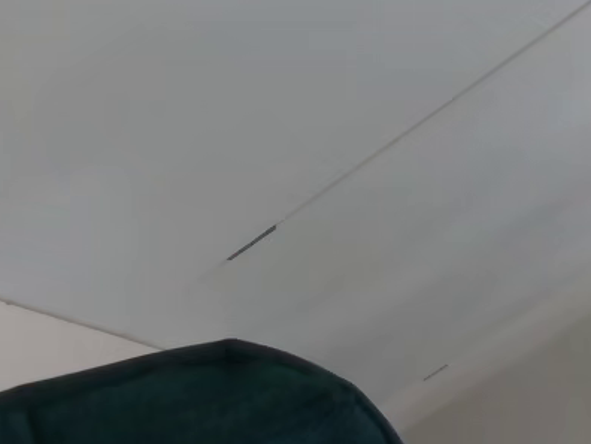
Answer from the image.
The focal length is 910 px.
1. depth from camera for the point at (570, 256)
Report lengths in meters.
Roughly 1.157 m from the viewpoint.
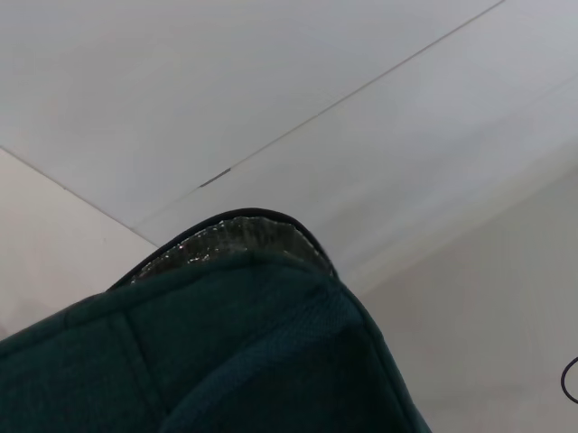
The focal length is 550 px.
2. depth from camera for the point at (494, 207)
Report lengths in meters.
Roughly 1.548 m from the viewpoint.
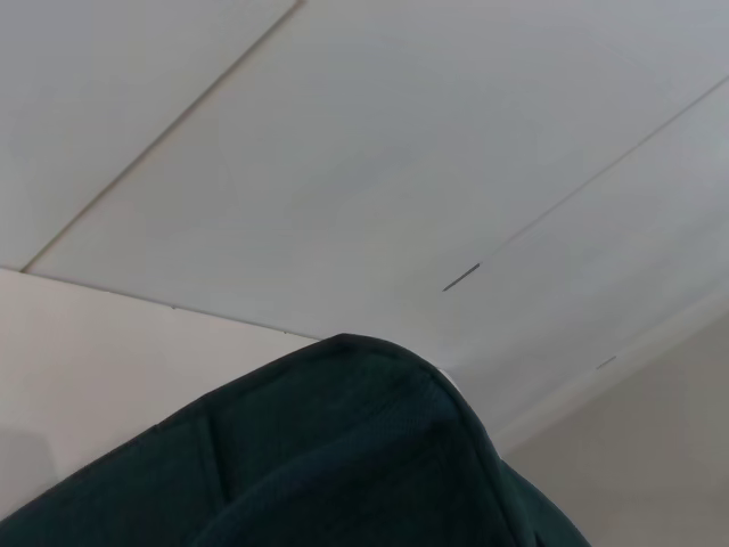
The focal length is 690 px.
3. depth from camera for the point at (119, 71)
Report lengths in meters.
Roughly 0.304 m from the viewpoint.
